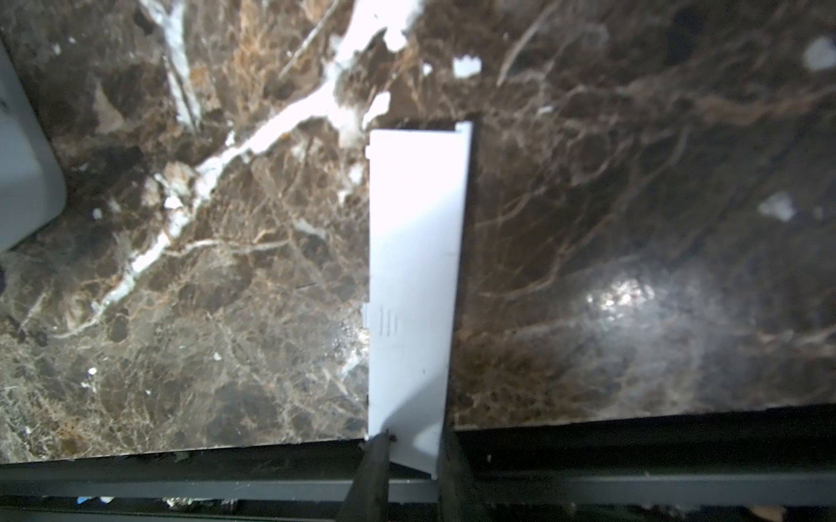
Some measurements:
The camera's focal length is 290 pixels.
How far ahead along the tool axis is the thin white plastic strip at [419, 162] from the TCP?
~1.6 cm.
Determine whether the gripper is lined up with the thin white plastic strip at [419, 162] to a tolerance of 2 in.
No.
